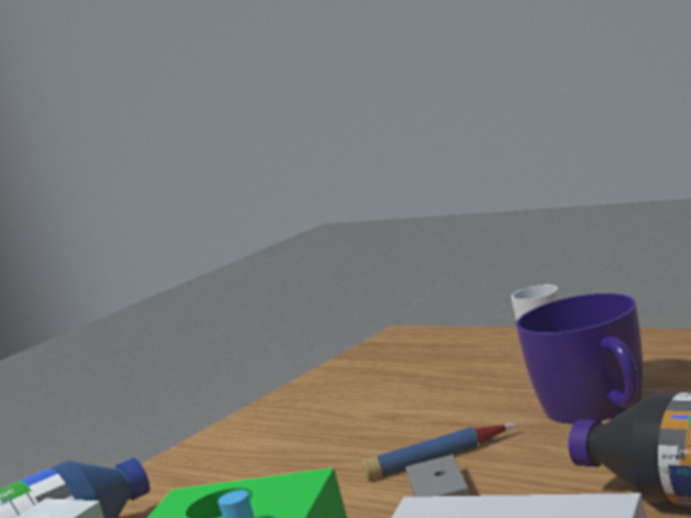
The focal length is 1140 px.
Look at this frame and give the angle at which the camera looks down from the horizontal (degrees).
12
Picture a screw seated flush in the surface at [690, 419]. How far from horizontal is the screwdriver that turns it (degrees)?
57
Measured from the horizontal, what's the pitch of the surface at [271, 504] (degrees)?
0
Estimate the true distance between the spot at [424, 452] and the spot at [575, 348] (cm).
13.5
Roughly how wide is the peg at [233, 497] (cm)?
1.7
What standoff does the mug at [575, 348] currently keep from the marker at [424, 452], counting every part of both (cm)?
2.8
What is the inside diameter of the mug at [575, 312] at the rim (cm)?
8.8
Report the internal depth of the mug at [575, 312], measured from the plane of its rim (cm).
7.2
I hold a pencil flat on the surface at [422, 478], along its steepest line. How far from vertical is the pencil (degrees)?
90
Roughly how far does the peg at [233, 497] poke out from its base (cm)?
2.0
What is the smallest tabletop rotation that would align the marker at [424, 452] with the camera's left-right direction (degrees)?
11
